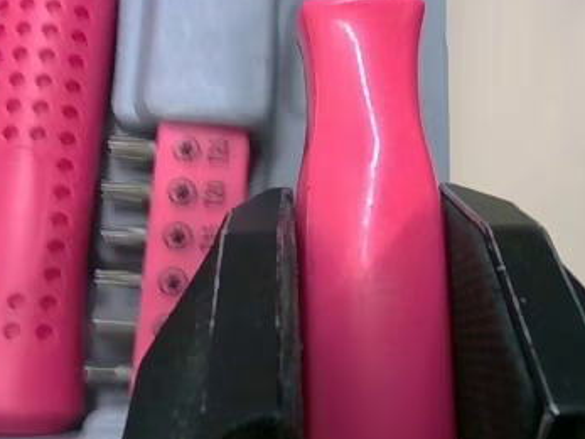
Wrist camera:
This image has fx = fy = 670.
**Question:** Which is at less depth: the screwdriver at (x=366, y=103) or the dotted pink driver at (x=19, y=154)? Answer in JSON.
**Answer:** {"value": "screwdriver"}

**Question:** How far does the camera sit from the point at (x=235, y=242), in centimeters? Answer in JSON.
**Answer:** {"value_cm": 7.6}

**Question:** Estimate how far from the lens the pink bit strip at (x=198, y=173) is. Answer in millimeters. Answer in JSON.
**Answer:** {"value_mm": 113}

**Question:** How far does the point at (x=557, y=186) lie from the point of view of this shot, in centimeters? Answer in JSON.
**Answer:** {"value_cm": 13.8}

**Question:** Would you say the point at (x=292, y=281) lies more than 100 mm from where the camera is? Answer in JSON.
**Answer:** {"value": false}

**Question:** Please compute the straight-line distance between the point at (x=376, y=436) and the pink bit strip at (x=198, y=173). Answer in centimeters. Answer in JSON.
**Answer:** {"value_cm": 5.6}

